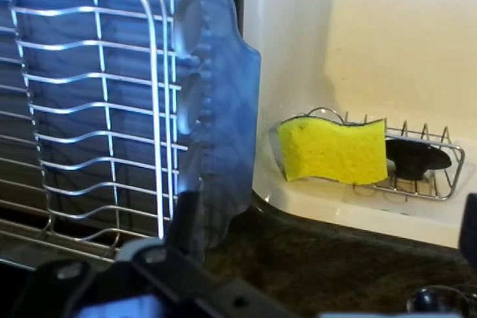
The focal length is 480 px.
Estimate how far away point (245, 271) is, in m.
0.587
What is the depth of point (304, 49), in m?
0.622
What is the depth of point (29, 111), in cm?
50.5
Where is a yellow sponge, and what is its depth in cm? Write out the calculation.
Pixel: (333, 151)
Edges: (281, 147), (385, 153)
Apparent size = √((385 − 281)² + (153 − 147)²) = 104 px
True size ≈ 11.3 cm
Depth = focal length × true size / apparent size = 480 × 11.3 / 104 = 52.2 cm
